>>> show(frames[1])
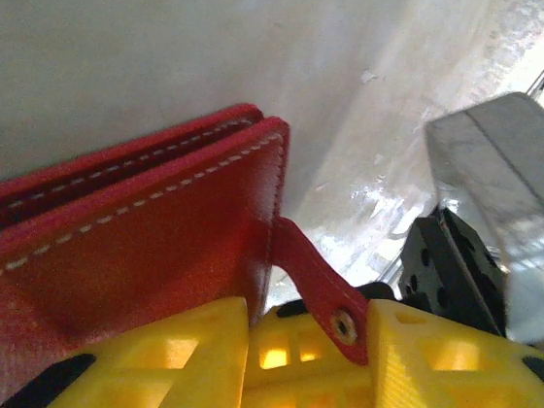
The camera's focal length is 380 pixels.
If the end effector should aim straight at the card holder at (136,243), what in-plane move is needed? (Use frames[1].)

Left: 3.3 cm, up: 2.9 cm

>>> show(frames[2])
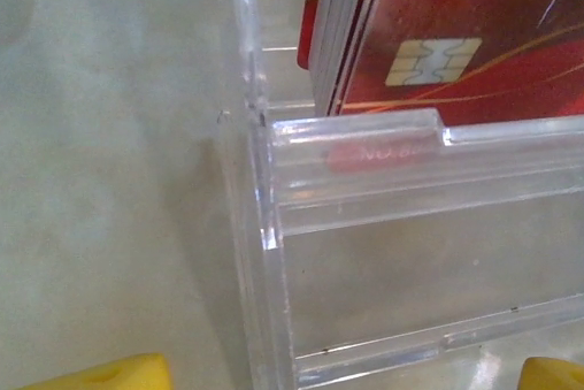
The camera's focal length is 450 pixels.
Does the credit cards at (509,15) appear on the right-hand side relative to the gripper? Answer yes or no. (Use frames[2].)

Yes

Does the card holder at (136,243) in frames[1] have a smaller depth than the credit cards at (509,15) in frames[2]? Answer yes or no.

No

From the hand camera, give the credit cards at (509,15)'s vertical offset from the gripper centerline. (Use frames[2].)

Up: 7.0 cm

